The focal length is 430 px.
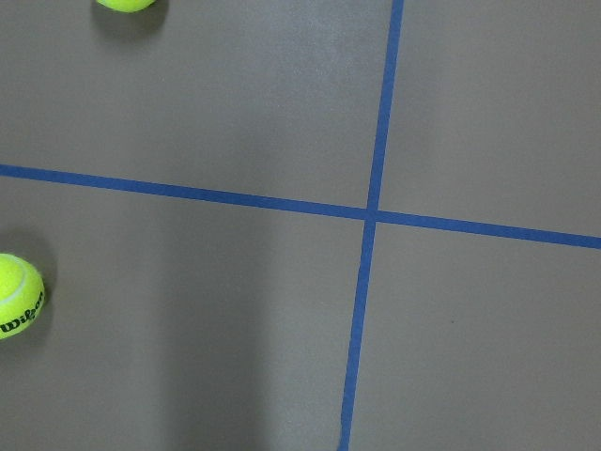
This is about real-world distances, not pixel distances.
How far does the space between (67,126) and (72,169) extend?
0.039 metres

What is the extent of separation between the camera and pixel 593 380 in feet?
1.251

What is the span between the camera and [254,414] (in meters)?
0.383

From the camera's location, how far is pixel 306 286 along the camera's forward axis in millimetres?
384

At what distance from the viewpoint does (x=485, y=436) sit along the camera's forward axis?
38.1cm

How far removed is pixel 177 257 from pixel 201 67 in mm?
172

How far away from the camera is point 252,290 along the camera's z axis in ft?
1.261

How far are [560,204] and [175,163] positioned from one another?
344 mm

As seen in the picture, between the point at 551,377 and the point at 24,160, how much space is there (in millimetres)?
507

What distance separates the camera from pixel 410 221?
38.4cm

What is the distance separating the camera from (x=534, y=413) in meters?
0.381

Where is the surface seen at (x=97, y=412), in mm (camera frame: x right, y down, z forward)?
(-180, 167, 383)

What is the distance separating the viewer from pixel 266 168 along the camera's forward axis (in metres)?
0.386

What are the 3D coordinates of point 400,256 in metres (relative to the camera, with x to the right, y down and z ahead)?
(0.088, 0.029, 0.384)

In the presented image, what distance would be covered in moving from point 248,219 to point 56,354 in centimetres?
20.8

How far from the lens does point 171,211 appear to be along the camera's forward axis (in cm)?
38.6

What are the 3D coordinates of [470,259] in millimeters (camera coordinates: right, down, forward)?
(150, 32, 383)

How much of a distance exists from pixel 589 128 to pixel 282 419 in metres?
0.376
